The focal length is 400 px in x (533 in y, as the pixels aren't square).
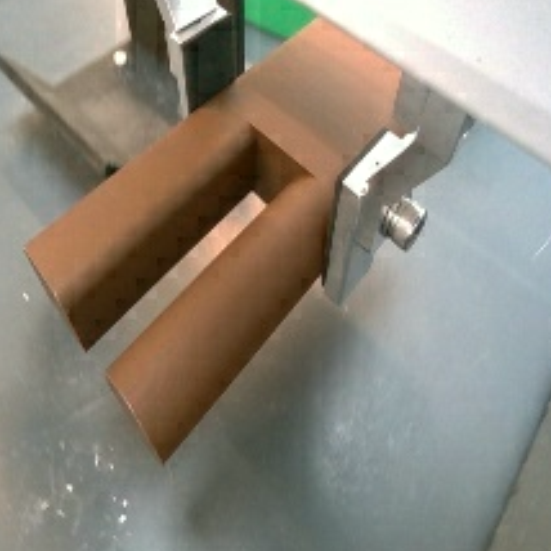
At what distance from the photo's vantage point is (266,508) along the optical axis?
6.26 inches

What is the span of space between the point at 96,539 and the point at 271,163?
0.127 metres

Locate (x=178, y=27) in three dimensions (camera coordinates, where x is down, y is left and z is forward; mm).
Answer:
(-64, 33, 135)

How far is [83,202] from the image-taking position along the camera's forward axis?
0.124 m

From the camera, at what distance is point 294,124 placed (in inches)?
5.65

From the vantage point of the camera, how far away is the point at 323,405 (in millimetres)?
181

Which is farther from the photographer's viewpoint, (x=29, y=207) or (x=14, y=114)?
(x=14, y=114)

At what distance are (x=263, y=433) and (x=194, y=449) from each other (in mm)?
30

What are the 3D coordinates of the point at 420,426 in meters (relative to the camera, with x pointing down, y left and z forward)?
(0.049, -0.063, 0.178)

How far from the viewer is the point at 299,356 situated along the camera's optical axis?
0.192 meters

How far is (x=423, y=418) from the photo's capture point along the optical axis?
0.591 ft

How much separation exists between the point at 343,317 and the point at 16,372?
15.9 centimetres

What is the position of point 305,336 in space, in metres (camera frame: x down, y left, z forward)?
(0.022, -0.014, 0.198)

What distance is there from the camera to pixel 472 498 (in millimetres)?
165

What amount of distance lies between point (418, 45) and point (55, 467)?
0.569ft

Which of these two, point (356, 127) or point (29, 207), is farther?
point (29, 207)

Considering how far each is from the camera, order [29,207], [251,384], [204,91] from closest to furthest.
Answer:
[204,91] < [251,384] < [29,207]

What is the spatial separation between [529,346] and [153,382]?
183 mm

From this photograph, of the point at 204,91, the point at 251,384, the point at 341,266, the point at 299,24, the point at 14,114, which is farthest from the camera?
the point at 299,24

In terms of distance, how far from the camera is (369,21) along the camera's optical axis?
7.6 cm

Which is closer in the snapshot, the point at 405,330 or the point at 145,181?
the point at 145,181

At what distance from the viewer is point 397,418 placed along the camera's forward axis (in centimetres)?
17.9

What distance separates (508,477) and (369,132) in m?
0.121
